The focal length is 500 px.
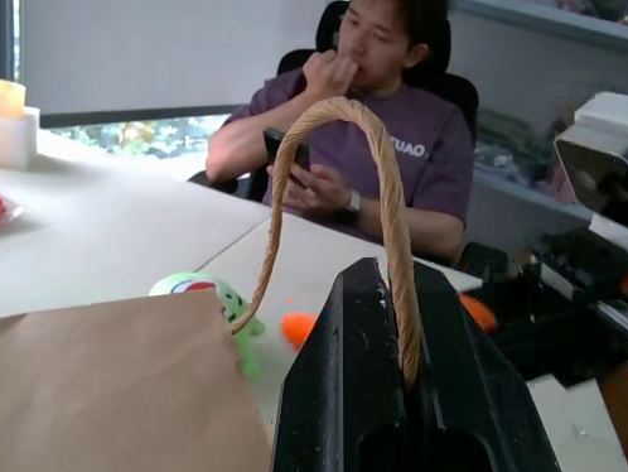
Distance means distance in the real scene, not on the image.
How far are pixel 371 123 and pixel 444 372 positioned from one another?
3.8cm

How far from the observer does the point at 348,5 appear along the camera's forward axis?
95.4 centimetres

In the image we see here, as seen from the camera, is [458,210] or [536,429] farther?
[458,210]

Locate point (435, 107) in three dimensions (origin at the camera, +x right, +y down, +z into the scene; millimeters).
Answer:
(249, -262, 1004)

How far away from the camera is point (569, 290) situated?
0.665 ft

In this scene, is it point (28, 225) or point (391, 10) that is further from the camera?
point (391, 10)

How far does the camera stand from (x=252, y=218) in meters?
0.656

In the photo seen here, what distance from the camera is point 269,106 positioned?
1.071m

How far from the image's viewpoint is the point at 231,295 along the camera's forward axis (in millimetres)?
347

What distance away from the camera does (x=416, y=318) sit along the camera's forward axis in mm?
67

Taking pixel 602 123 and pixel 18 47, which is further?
pixel 18 47

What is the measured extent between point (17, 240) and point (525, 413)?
1.655 ft

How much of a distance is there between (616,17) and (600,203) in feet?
4.201

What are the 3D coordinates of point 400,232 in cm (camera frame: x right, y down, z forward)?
(1.3, 0.0, 7.3)

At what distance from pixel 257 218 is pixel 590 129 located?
0.498 m

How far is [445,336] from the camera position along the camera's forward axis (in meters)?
0.067

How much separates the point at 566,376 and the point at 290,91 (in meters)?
0.965

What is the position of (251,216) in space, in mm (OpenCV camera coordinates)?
(-82, -26, 664)

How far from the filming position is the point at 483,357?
2.62 inches

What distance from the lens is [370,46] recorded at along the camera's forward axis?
946 mm

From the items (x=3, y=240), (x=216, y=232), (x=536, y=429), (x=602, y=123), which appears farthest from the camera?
(x=216, y=232)

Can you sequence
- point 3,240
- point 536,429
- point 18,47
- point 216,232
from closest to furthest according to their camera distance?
point 536,429 → point 3,240 → point 216,232 → point 18,47

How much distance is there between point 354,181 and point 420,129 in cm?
16.9
